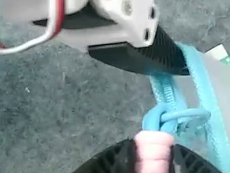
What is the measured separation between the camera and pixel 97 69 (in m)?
0.313

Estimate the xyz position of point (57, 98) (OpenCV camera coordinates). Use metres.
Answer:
(-0.047, 0.011, 0.307)

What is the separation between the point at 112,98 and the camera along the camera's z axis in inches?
12.21

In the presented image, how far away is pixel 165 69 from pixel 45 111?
0.157 m

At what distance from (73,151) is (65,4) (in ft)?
0.648

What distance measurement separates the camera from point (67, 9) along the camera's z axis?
12.3 cm

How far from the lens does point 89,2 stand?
127mm

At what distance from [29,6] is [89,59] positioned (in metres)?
0.183

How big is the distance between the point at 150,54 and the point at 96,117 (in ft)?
0.519

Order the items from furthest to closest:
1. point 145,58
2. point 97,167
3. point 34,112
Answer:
point 34,112 > point 145,58 > point 97,167

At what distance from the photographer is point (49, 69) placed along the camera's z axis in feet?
1.019

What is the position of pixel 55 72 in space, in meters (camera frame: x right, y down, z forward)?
(-0.049, -0.012, 0.311)

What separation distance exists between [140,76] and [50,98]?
3.04 inches

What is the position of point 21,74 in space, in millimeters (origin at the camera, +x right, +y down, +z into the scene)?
(-75, -9, 308)

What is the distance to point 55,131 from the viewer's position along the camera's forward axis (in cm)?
30.3

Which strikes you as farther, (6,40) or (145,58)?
(6,40)

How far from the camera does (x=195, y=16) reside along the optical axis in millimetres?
330

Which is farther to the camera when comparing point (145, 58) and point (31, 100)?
point (31, 100)

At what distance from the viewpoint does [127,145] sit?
128 mm

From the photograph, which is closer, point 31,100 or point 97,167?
point 97,167

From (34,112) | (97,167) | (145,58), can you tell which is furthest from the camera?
(34,112)

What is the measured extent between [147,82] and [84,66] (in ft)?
0.180

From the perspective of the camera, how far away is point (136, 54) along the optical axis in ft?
0.496
